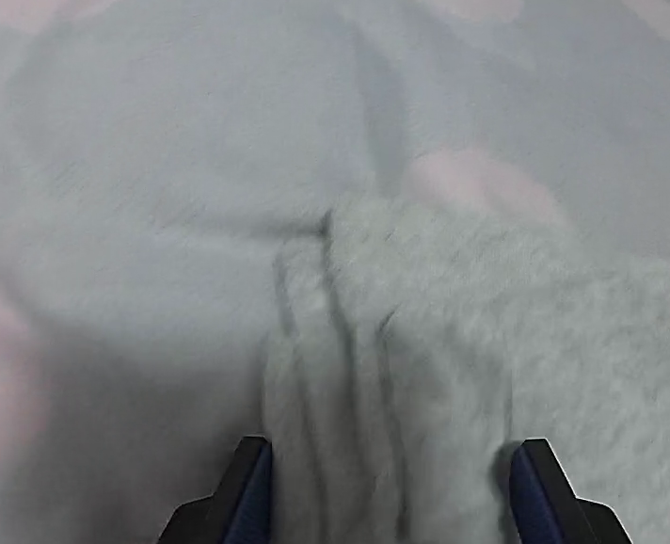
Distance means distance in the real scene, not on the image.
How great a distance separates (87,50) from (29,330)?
0.308ft

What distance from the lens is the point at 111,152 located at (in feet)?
0.488

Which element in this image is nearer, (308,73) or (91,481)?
(91,481)

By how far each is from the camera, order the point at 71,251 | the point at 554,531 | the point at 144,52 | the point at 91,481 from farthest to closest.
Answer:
the point at 144,52 → the point at 71,251 → the point at 91,481 → the point at 554,531

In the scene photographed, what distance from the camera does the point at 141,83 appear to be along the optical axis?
163 mm

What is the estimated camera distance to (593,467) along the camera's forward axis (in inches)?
4.88

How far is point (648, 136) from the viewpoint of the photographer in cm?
23.5

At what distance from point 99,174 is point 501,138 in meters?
0.135

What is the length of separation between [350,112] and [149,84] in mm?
64

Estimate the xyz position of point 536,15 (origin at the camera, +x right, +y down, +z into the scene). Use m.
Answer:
(0.096, -0.128, 0.253)

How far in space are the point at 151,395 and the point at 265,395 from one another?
0.085 ft

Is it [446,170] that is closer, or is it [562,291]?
[562,291]

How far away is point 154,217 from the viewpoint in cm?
14.3

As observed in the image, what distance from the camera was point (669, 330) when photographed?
0.486 ft

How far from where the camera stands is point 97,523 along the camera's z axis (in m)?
0.108

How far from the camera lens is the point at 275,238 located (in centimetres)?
15.0

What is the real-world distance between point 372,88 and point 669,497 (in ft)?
0.513

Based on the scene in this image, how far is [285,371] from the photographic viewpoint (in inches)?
5.06

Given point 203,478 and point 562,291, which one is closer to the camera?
point 203,478

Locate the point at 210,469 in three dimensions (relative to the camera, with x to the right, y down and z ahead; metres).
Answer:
(-0.028, 0.043, 0.120)

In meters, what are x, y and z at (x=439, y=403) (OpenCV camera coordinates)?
(0.022, 0.028, 0.119)

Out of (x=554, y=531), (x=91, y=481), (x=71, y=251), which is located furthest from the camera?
(x=71, y=251)

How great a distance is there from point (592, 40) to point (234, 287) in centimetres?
23.2
